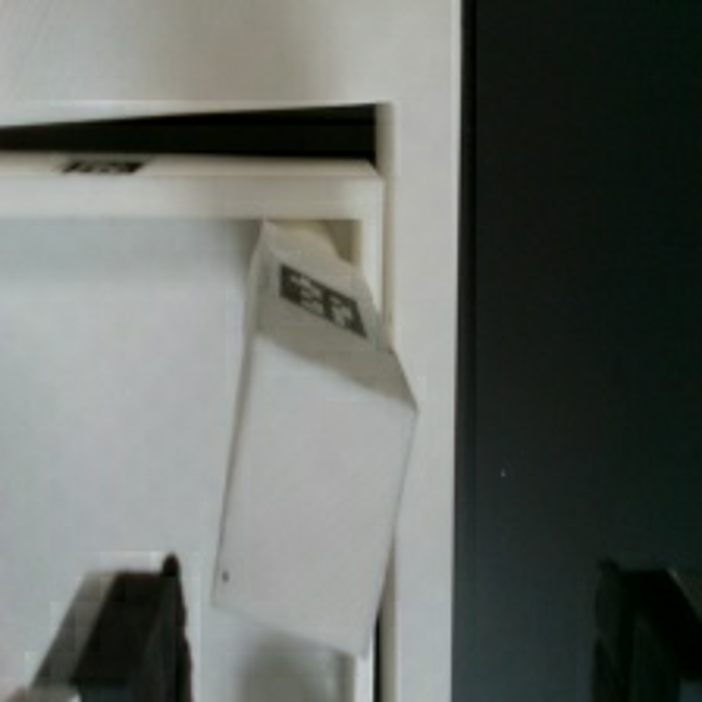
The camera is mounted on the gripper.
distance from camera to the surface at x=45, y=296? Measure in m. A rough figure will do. about 0.16 m
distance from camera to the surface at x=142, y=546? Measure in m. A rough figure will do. about 0.18 m
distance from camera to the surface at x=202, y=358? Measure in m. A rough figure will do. about 0.17 m
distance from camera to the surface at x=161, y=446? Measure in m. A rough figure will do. about 0.18 m
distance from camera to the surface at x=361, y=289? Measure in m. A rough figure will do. about 0.14 m
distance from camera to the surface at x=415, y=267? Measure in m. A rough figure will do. about 0.15 m
